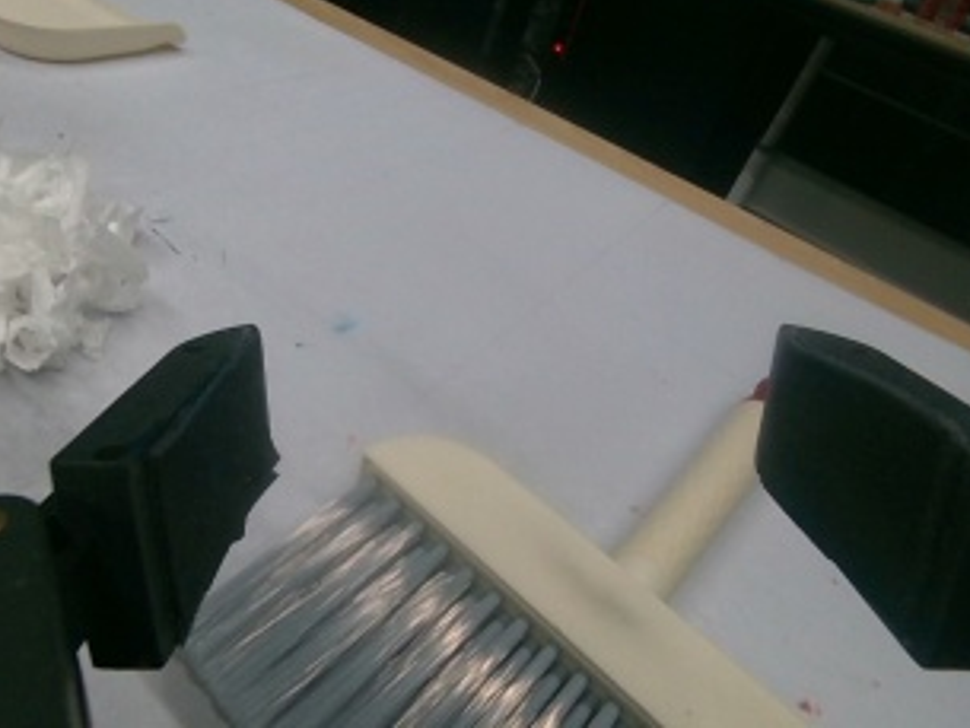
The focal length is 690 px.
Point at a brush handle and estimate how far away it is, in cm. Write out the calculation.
Position in the image: (672, 532)
Edge pixels: (682, 475), (728, 514)
Apparent span = √((728 - 682)² + (514 - 475)²) = 60 px
Actual span ≈ 2.1 cm
Depth = focal length · actual span / apparent span = 690 · 2.1 / 60 = 24.1 cm
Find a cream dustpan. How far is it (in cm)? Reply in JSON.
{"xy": [55, 36], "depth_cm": 37.1}
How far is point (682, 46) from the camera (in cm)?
168.8
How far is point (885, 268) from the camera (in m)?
1.523
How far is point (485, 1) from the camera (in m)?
1.666
